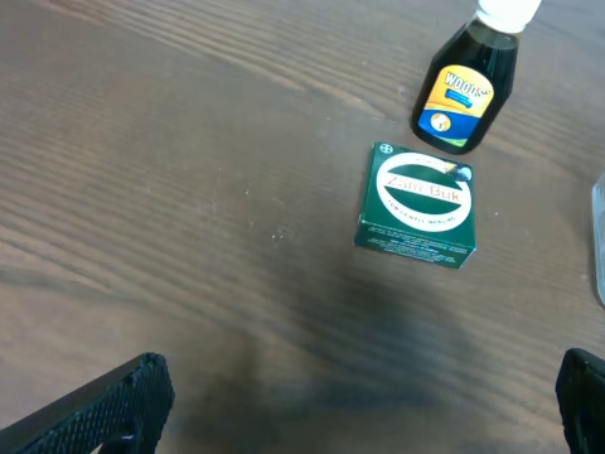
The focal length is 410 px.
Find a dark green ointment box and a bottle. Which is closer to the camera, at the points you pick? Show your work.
Dark green ointment box: pixel (417, 213), depth ≈ 22.4 cm
Bottle: pixel (465, 92), depth ≈ 25.2 cm
Comparison: 22.4 < 25.2
Closer: dark green ointment box
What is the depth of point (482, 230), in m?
0.259
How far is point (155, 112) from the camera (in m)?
0.261
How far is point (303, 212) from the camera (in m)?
0.241
